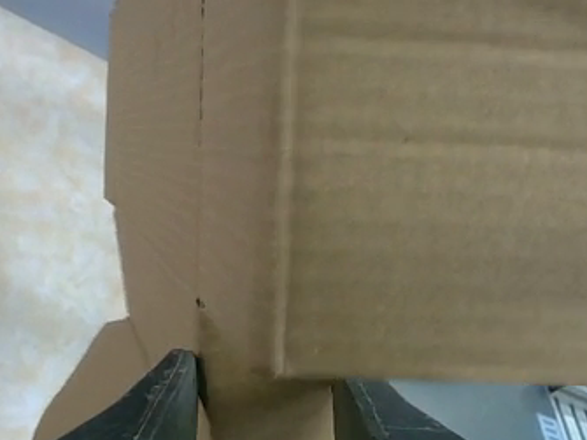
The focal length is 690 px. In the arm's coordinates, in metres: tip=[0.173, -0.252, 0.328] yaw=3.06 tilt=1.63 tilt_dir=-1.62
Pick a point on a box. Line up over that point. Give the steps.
Box: at (398, 123)
Spot straight below the gripper: (262, 362)
Offset right in the image ≈ -0.013 m, ignoring height (the point only appears right of the landing spot because of the viewpoint)
Offset up in the image ≈ -0.002 m
Image right, in the arm's axes = (cos(yaw), sin(yaw)) = (cos(3.06), sin(3.06)) = (-0.997, 0.082)
Image up, in the arm's axes = (-sin(yaw), cos(yaw)) = (-0.082, -0.997)
Move = offset right × image right + offset up × image up = -0.013 × (-0.997, 0.082) + (-0.002) × (-0.082, -0.997) = (0.013, 0.001) m
New position = tip + move = (0.173, -0.252) + (0.013, 0.001) = (0.186, -0.251) m
Distance to move = √(0.013² + 0.001²) = 0.013 m
Lined up already (within 0.02 m)? 0.013 < 0.02, so yes
